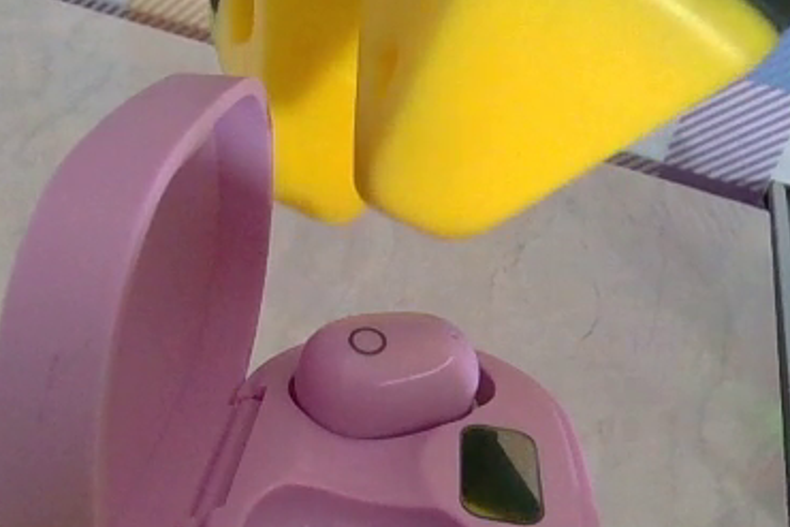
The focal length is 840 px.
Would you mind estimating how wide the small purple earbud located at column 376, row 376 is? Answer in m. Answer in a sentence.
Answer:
The small purple earbud located at column 376, row 376 measures 0.02 m across.
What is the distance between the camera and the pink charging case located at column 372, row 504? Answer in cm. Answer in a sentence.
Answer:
Seen from the camera, the pink charging case located at column 372, row 504 lies at a depth of 8 cm.
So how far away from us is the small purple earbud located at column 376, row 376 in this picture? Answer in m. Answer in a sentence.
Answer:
From the viewpoint of this photo, the small purple earbud located at column 376, row 376 is 0.09 m away.
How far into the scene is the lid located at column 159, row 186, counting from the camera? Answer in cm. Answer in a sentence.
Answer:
Measured from the camera, the lid located at column 159, row 186 is 6 cm away.
